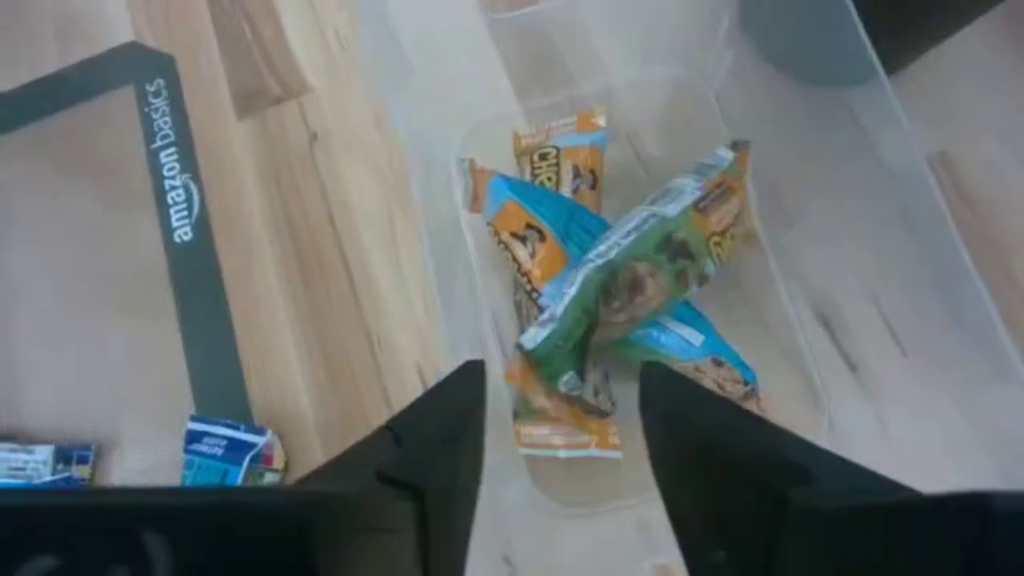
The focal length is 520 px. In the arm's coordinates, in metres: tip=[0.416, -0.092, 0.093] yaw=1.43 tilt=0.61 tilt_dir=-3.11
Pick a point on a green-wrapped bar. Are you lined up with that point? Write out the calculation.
Green-wrapped bar: pixel (640, 264)
Spot straight below the gripper: (569, 392)
Error right in the image ~ 0.025 m
Error up in the image ~ 0.039 m
Image right, in the arm's axes = (cos(yaw), sin(yaw)) = (cos(1.43), sin(1.43)) = (0.140, 0.990)
Image up, in the arm's axes = (-sin(yaw), cos(yaw)) = (-0.990, 0.140)
Move = error right * image right + error up * image up = 0.025 * (0.140, 0.990) + 0.039 * (-0.990, 0.140) = (-0.035, 0.030) m
Target = tip + move = (0.416, -0.092) + (-0.035, 0.030) = (0.381, -0.062) m
Distance to move = sqrt((-0.035)**2 + 0.030**2) = 0.046 m
Lined up (within 0.02 m)? 0.046 >= 0.02, so no
